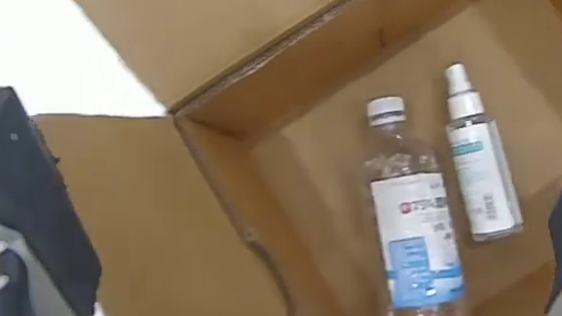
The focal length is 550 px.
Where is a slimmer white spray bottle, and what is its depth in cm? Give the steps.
Pixel: (479, 158)
Edge pixels: (455, 64), (500, 238)
Apparent size = √((500 − 455)² + (238 − 64)²) = 180 px
Physical size ≈ 14.0 cm
Distance = focal length × physical size ÷ apparent size = 550 × 14.0 ÷ 180 = 42.8 cm
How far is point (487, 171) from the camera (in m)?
0.419
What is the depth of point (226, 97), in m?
0.355
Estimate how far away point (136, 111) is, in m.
0.500
